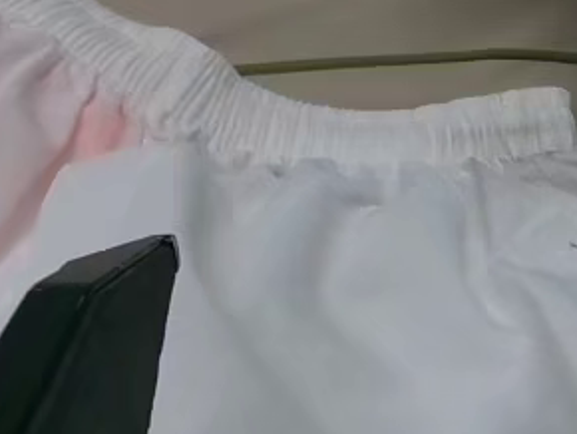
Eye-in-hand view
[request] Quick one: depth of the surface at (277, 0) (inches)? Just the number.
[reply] 14.5
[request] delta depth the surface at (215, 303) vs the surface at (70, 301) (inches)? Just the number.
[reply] 5.2
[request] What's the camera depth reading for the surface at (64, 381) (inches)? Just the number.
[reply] 2.7
